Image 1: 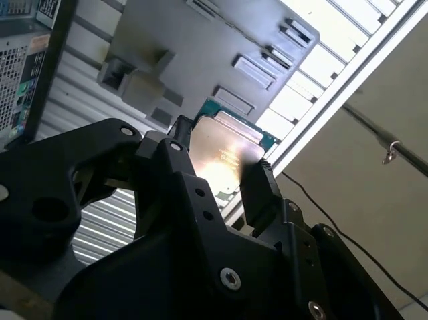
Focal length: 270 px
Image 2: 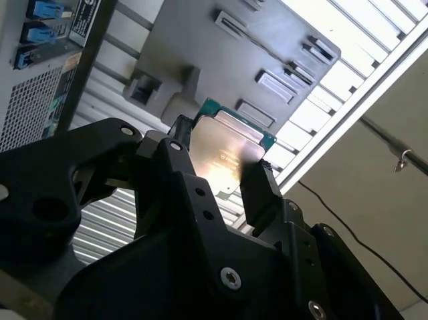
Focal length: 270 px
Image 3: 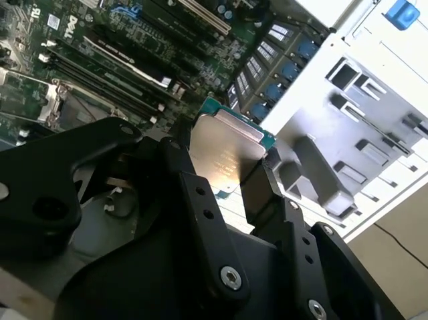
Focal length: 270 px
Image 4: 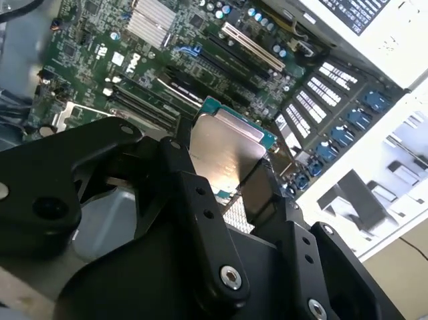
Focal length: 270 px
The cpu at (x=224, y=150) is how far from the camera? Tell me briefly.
Around 5.8 inches.
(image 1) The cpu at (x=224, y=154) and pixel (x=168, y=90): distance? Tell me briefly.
Roughly 9.3 inches in a straight line.
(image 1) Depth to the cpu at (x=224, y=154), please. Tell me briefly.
Depth: 5.7 inches.
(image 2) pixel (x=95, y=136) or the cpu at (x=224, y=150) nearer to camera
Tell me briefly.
Pixel (x=95, y=136), I think.
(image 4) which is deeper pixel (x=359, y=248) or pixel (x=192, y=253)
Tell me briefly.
Pixel (x=359, y=248).
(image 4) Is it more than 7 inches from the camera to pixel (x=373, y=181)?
Yes
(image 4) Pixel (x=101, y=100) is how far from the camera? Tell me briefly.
13.8 inches.
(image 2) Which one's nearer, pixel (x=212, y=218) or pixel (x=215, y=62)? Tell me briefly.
Pixel (x=212, y=218), by the look of it.
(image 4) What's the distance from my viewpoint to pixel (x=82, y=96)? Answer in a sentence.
The depth is 13.7 inches.
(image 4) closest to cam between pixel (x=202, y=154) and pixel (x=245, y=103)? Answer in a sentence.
Pixel (x=202, y=154) is in front.
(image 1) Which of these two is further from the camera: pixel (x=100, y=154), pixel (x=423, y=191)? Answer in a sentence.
It would be pixel (x=423, y=191).
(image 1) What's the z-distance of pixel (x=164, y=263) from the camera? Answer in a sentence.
I'd say 2.7 inches.
